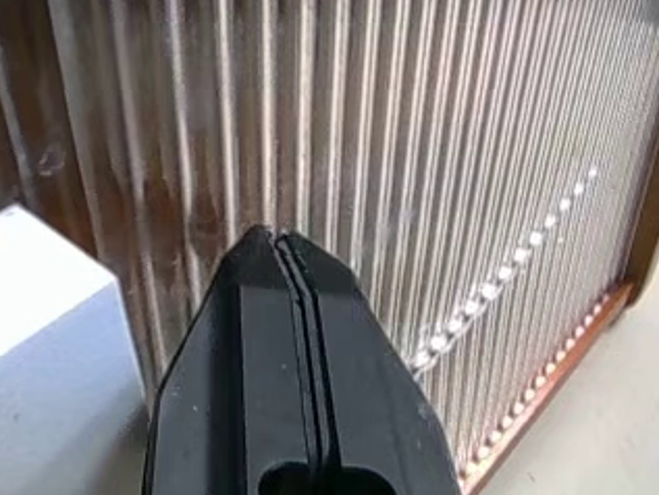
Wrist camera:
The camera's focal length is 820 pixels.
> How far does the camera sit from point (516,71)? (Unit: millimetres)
Estimated at 163 millimetres.
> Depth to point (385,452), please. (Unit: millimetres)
72 millimetres, roughly.
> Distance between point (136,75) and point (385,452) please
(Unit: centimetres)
About 5.1 centimetres, straight-line.
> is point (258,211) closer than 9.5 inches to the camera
Yes.
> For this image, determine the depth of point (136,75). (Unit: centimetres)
It's about 9.3 centimetres away.
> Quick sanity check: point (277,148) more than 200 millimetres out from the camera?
No.
